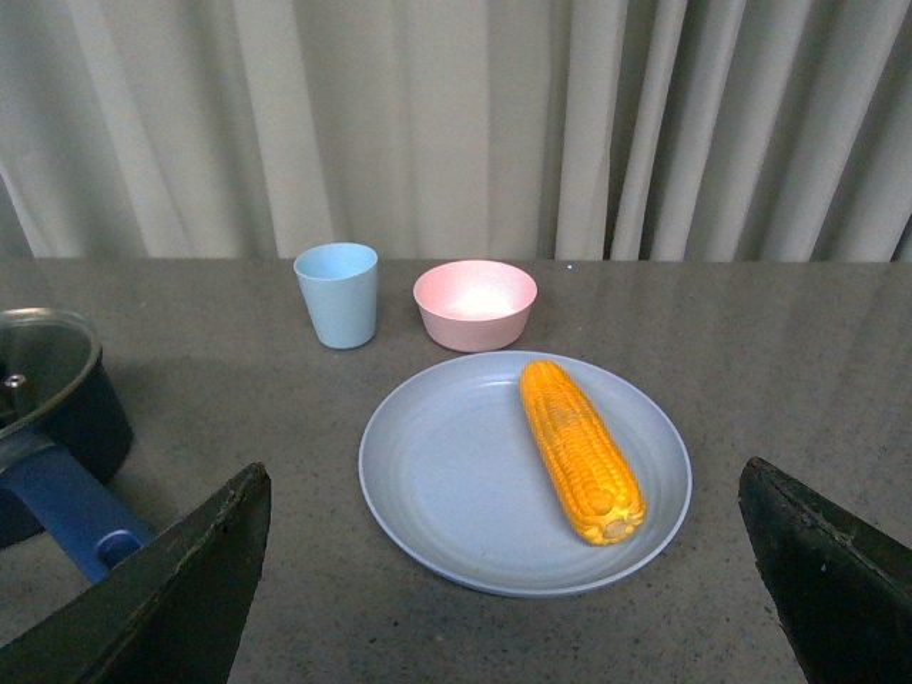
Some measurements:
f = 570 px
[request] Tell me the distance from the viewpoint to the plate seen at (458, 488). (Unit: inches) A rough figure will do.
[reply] 16
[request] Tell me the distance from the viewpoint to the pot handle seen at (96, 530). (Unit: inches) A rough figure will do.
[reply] 11
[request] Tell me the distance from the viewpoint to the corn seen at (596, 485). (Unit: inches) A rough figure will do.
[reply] 13
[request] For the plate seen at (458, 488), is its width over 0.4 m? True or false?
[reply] False
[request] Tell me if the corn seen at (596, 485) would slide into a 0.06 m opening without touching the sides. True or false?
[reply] True
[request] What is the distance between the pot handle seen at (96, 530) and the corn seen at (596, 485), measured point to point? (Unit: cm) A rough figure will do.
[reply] 27
